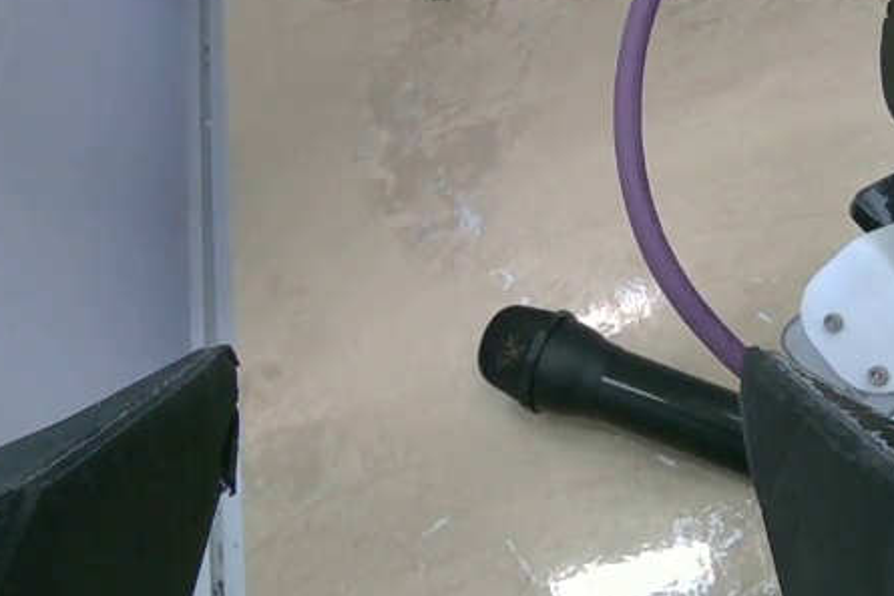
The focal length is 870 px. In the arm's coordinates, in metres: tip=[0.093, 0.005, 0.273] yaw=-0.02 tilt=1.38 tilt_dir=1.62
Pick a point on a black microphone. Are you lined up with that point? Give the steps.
Black microphone: pixel (611, 382)
Where the gripper would land if lowered vertically: (705, 571)
Offset right in the picture: about -0.029 m
Offset up in the picture: about 0.076 m
Picture right, in the arm's axes = (cos(yaw), sin(yaw)) = (cos(-0.02), sin(-0.02)) = (1.000, -0.020)
Picture up, in the arm's axes = (-sin(yaw), cos(yaw)) = (0.020, 1.000)
Move = offset right * picture right + offset up * picture up = -0.029 * (1.000, -0.020) + 0.076 * (0.020, 1.000) = (-0.027, 0.077) m
Goal = tip + move = (0.093, 0.005) + (-0.027, 0.077) = (0.066, 0.082) m
Distance to move = sqrt((-0.027)^2 + 0.077^2) = 0.082 m
Lined up (within 0.02 m)? 0.082 >= 0.02, so no
